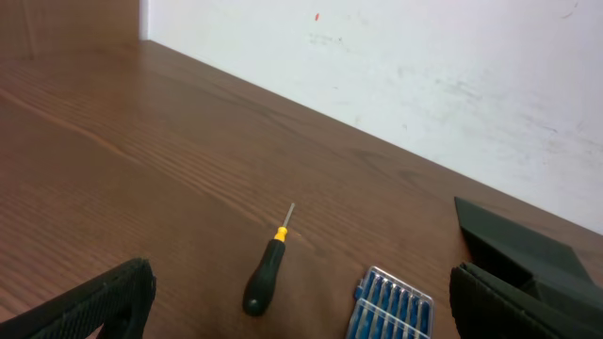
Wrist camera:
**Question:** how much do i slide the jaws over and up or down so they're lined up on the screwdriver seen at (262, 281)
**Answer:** Move the gripper 35mm left and 126mm down.

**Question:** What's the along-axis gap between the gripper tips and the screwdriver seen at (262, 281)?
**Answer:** The screwdriver seen at (262, 281) is 120mm ahead.

